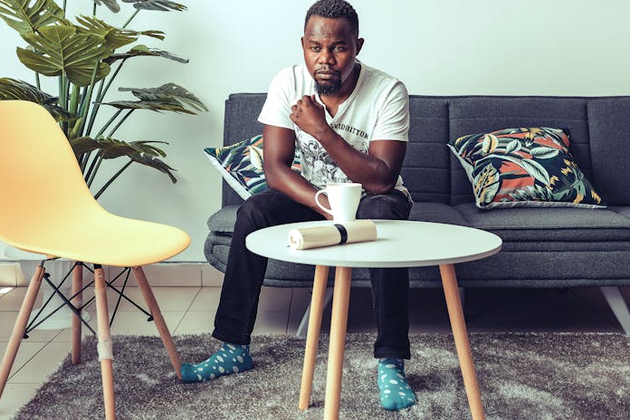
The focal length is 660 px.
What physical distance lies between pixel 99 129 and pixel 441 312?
1.62m

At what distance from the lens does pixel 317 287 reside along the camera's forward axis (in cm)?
159

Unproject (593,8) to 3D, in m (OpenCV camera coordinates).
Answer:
(1.19, -0.86, 2.82)

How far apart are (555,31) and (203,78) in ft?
5.03

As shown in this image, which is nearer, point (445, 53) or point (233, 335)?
point (233, 335)

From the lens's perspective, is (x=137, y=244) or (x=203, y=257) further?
(x=203, y=257)

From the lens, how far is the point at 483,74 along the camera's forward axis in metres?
2.87

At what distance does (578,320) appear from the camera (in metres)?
2.37

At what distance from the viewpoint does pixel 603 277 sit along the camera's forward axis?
6.96 feet

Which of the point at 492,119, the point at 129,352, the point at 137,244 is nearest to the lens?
the point at 137,244

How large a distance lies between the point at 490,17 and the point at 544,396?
5.76 ft

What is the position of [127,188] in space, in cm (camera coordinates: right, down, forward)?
(-83, -9, 290)

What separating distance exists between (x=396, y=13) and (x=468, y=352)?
6.08 ft

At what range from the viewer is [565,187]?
2.31 m

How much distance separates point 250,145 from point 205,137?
0.51 m

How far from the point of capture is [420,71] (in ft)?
9.38

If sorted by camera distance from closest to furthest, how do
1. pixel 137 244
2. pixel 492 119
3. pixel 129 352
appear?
pixel 137 244 → pixel 129 352 → pixel 492 119

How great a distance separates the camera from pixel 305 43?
1.82 meters

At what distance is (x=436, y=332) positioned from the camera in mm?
2203

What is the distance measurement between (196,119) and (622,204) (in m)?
1.77

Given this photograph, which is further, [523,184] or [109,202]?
[109,202]

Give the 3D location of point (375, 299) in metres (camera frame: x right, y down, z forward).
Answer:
(0.15, 0.23, 1.68)

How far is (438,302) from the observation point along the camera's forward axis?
2576mm
